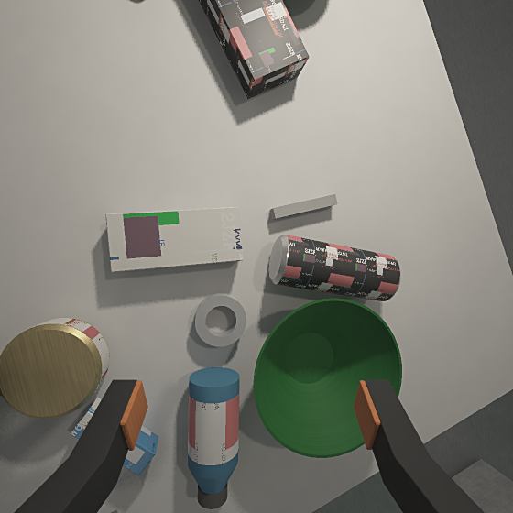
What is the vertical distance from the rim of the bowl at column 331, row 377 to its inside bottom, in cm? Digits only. 5.7
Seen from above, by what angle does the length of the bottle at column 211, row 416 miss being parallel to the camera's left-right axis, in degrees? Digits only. 89
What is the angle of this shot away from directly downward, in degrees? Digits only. 12
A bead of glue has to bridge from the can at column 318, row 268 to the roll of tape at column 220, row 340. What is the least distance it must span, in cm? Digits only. 4.1
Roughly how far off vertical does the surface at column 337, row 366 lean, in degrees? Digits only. 45
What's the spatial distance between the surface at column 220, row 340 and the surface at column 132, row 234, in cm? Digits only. 13.7
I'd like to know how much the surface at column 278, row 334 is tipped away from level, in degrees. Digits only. 53
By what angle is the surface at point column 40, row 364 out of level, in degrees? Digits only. 0
